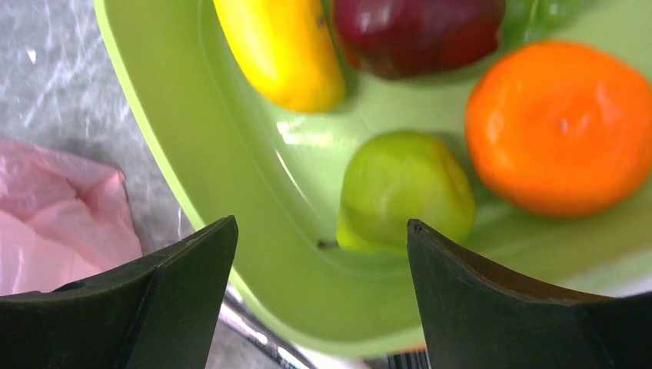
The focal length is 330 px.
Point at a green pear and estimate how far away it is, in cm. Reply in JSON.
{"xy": [404, 188], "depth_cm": 16.2}
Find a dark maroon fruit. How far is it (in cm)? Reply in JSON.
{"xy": [414, 28], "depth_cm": 15.0}
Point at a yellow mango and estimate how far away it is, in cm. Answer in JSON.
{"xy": [285, 45], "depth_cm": 18.2}
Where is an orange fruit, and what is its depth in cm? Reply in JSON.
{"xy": [562, 127], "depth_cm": 14.5}
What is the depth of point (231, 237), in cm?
14.2
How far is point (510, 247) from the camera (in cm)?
17.2
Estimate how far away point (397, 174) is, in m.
0.163
